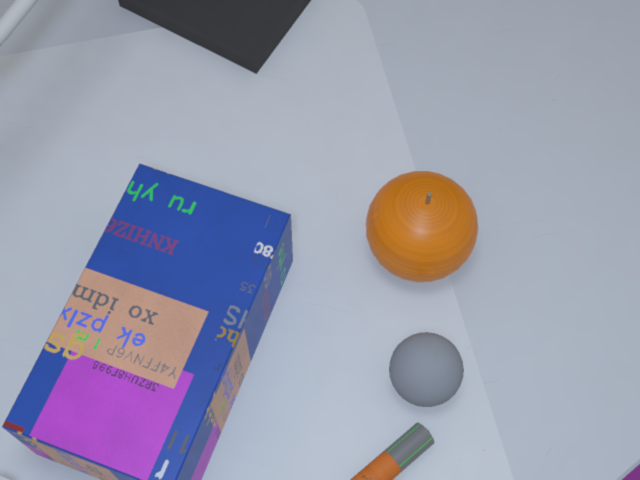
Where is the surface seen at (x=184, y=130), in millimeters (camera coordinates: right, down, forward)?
(-85, -69, 580)

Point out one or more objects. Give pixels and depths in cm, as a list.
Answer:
- ball (426, 369): 47.4 cm
- battery (398, 455): 48.0 cm

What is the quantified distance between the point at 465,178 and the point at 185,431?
0.787 ft

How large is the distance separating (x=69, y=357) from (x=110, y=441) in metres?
0.048

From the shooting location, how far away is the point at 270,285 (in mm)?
496

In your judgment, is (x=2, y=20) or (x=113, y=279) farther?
(x=113, y=279)

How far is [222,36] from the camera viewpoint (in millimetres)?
592

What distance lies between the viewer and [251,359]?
51.4 cm

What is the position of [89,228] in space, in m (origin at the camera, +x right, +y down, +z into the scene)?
(-0.138, -0.007, 0.550)

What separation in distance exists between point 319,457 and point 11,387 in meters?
0.174

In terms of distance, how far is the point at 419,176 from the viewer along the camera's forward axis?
50.6cm

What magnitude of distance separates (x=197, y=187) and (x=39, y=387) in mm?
130

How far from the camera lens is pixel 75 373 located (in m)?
0.447

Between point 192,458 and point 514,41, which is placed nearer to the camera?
point 192,458

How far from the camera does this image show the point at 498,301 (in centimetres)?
53.4

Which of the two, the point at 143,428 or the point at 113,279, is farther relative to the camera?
the point at 113,279

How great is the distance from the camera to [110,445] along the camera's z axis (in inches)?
17.03

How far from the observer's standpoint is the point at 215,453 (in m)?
0.494
